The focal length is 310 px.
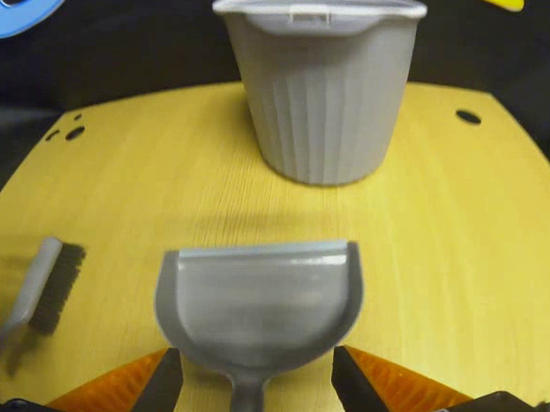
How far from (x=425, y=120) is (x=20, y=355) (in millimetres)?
636

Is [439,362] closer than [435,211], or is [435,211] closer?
[439,362]

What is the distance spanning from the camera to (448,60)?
1.309 ft

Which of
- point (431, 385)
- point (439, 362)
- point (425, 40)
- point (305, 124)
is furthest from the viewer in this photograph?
point (425, 40)

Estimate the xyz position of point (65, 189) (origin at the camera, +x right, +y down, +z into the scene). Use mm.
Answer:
(-320, -34, 384)

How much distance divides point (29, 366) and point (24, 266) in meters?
0.161

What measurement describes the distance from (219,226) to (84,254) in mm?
171

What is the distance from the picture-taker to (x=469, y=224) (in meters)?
0.268

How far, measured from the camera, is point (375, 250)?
0.266 meters

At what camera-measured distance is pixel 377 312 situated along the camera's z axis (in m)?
0.227

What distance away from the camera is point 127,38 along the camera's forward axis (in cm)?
38.6

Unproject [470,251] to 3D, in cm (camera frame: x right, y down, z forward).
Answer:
(19.3, 4.6, 24.9)

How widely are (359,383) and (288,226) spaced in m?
0.207

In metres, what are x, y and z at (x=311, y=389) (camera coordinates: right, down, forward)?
(0.032, 0.159, 0.191)

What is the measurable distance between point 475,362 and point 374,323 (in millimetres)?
106

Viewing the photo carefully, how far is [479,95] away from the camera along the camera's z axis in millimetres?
433

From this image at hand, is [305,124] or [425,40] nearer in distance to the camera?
[305,124]

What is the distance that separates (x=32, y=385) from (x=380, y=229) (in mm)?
421

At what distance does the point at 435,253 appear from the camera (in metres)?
0.254

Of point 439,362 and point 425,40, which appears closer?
point 439,362

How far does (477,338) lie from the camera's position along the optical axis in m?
0.193

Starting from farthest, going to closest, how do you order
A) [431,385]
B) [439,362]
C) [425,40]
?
[425,40] > [439,362] > [431,385]

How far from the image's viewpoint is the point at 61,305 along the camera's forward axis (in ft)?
0.842
